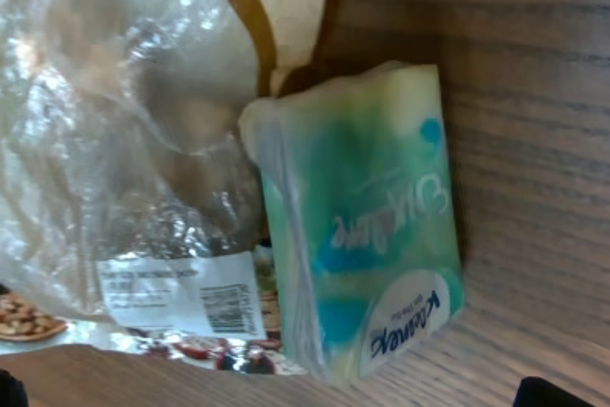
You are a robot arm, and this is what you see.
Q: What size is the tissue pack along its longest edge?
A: 7.5 cm
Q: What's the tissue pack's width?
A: 5.0 cm
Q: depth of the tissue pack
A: 12.3 cm
